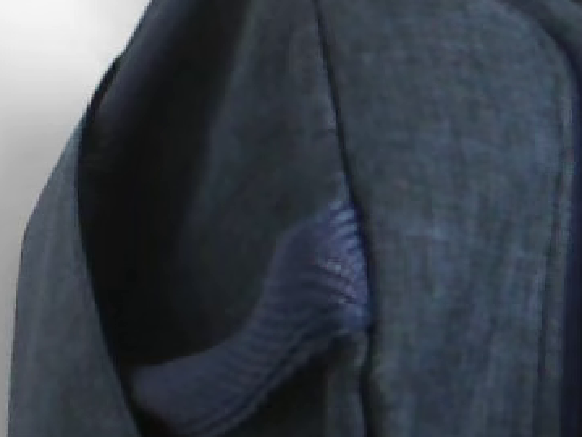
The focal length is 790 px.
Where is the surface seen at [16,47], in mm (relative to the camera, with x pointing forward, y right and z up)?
(360, -120, 74)

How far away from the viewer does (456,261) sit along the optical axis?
123 millimetres

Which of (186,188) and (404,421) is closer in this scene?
(404,421)

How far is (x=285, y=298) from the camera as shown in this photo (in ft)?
0.417

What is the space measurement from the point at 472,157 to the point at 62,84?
265mm

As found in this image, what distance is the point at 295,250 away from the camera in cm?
12.8

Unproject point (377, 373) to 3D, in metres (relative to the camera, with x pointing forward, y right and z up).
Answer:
(0.114, 0.013, -0.022)

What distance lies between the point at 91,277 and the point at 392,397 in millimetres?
94

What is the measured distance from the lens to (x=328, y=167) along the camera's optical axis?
0.421ft

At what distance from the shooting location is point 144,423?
162mm

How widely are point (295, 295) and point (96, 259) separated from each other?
0.079m

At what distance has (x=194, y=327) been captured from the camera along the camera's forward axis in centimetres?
16.3

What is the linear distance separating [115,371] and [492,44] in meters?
0.100

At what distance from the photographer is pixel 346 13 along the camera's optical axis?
0.461 ft

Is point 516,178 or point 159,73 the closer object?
point 516,178

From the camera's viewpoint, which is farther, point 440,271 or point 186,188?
point 186,188

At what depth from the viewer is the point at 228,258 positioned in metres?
0.154

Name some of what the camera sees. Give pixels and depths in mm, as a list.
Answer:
- bag (458, 212): 126 mm
